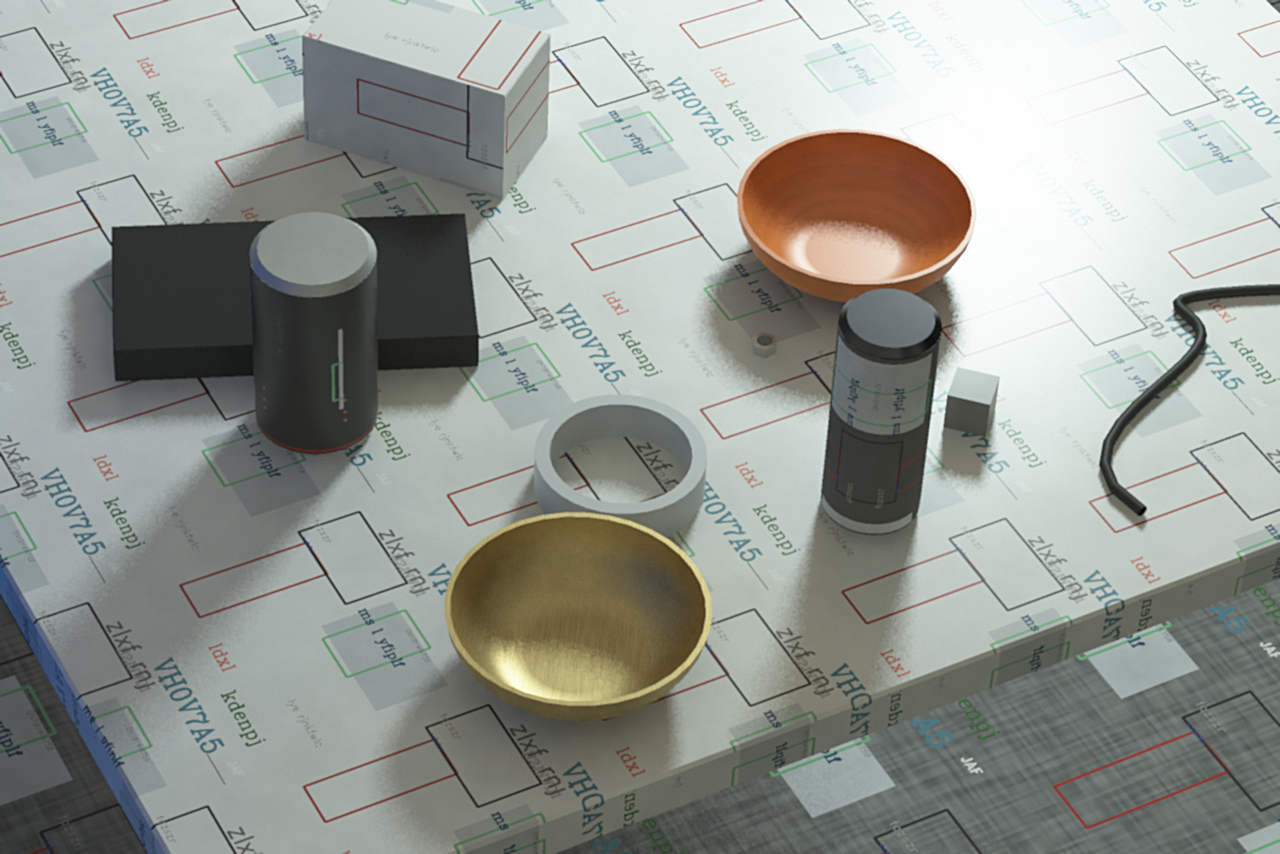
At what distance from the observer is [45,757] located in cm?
305.3

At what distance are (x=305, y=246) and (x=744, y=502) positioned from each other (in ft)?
0.888

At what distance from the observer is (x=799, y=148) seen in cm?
224.0

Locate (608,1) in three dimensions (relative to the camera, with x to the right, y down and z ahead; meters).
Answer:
(-0.019, -0.261, 2.389)

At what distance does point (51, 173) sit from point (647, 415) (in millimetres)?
403

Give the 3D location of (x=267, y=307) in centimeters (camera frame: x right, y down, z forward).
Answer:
(-19.3, -6.2, 202.0)

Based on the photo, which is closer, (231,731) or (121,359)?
(231,731)

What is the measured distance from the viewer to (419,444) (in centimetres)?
209.7

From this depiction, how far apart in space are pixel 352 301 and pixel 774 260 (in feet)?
0.878

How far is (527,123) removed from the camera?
224.7 centimetres

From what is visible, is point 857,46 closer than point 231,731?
No

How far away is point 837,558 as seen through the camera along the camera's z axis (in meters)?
2.047

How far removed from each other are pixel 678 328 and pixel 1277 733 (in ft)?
3.649

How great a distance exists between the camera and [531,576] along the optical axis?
2008 mm

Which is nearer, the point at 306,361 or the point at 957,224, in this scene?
the point at 306,361

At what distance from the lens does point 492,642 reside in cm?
198.2

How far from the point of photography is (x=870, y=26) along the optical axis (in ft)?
7.813

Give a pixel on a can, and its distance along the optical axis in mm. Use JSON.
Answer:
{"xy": [880, 411], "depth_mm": 1994}
